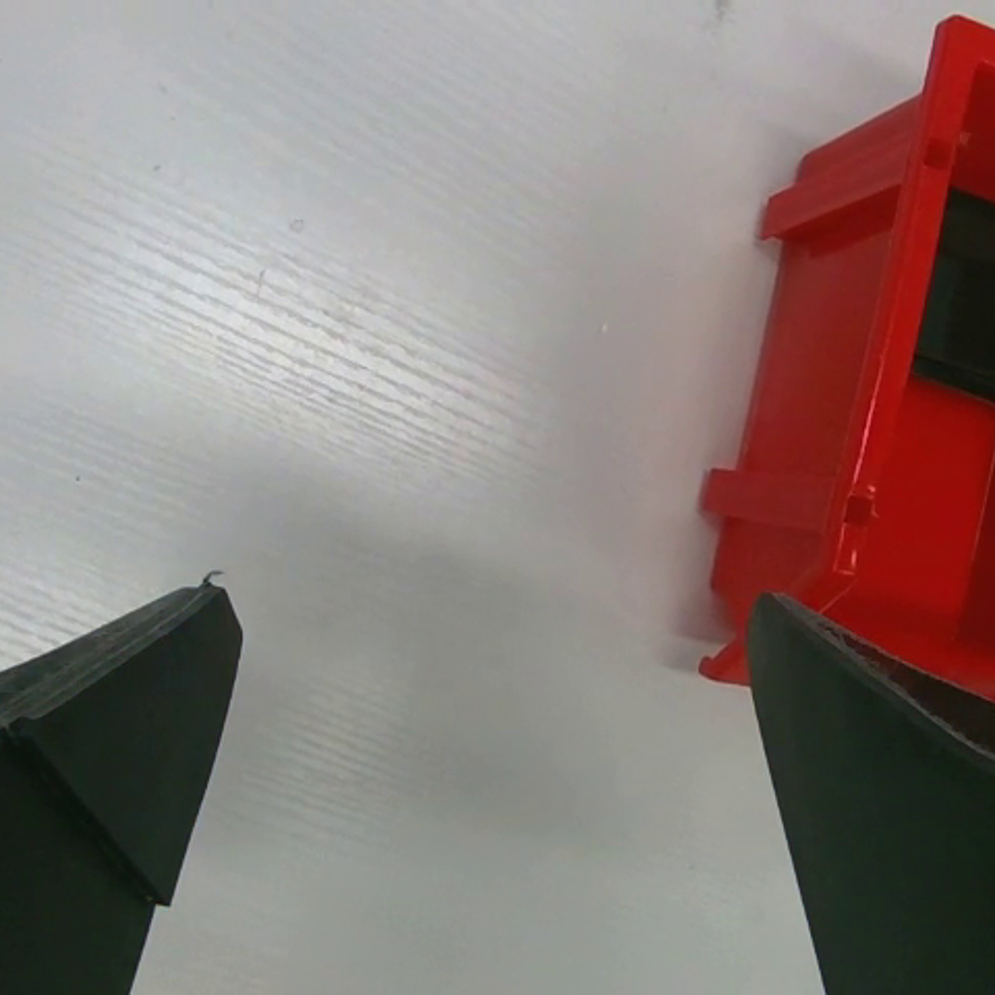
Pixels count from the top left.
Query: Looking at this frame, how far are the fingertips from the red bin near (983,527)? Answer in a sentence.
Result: The red bin near (983,527) is located 235 mm from the end effector's fingertips.
